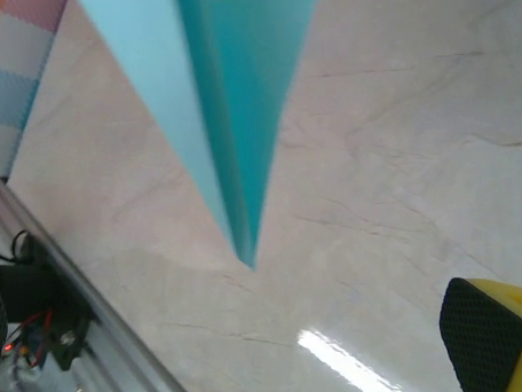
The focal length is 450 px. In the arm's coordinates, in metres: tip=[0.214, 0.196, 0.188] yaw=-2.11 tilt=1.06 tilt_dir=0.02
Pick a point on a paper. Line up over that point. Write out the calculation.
Paper: pixel (210, 60)
Where the gripper would land: (484, 304)
Gap right in the image ≈ -0.009 m
Gap up in the image ≈ 0.064 m
Image right, in the arm's axes = (cos(yaw), sin(yaw)) = (cos(-2.11), sin(-2.11)) = (-0.513, -0.858)
Image up, in the arm's axes = (-sin(yaw), cos(yaw)) = (0.858, -0.513)
Move = gap right × image right + gap up × image up = -0.009 × (-0.513, -0.858) + 0.064 × (0.858, -0.513) = (0.060, -0.025) m
Target = tip + move = (0.214, 0.196) + (0.060, -0.025) = (0.274, 0.171) m
Distance to move = √(0.060² + (-0.025)²) = 0.065 m
Already lined up (within 0.02 m)? 0.065 ≥ 0.02, so no
